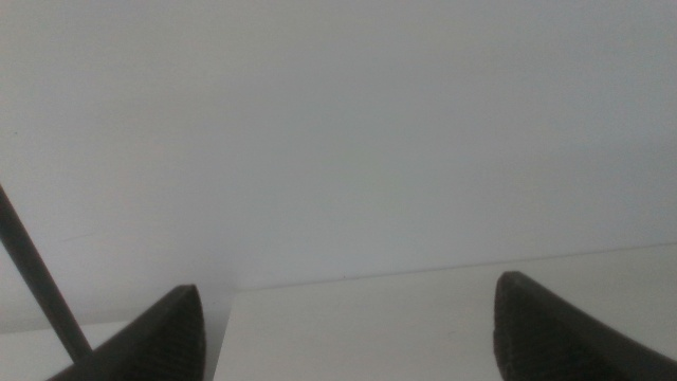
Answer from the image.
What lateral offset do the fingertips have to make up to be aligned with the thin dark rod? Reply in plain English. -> Something like 9.6 inches left.
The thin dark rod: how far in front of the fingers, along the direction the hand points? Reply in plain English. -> Close to 8.7 inches.
